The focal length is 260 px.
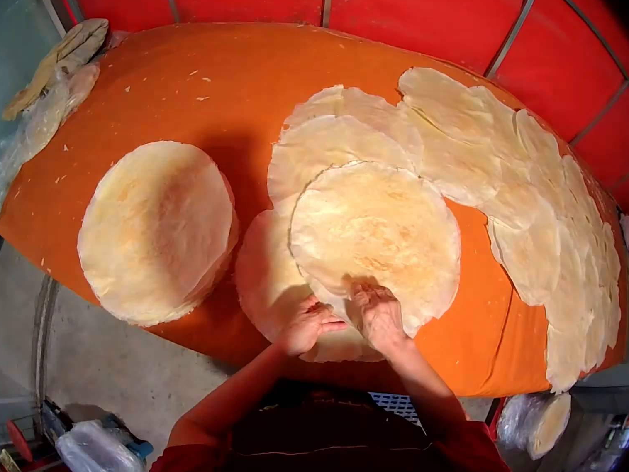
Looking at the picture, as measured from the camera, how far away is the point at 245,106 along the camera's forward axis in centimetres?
62.2

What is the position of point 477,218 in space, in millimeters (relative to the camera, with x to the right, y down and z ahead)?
(433, -47, 574)

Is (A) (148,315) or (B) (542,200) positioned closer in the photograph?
(A) (148,315)

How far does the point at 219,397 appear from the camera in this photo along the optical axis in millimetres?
269

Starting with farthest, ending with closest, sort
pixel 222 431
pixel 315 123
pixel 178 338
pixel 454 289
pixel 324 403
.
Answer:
pixel 315 123, pixel 454 289, pixel 178 338, pixel 324 403, pixel 222 431

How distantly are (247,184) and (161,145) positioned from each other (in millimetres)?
229

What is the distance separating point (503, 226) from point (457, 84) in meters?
0.609

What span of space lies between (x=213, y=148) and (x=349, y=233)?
0.385 m

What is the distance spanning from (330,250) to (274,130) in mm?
334

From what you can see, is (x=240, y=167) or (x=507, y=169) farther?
(x=507, y=169)

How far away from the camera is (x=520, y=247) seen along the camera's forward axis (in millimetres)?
563

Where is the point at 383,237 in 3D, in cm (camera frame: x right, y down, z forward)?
(14.4, 0.3, 52.3)

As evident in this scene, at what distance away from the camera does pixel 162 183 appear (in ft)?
1.539

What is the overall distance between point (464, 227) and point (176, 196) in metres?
0.667

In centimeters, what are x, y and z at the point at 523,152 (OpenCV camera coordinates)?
(84.1, -33.1, 72.0)

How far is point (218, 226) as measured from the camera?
0.441m

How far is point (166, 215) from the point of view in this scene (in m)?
0.451

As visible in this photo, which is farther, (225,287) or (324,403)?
(225,287)

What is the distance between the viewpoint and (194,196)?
0.463 meters

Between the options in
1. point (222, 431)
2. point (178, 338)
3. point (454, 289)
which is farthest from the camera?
point (454, 289)

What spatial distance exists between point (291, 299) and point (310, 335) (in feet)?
0.352

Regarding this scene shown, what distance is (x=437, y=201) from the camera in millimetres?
566

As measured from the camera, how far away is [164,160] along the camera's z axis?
18.88 inches
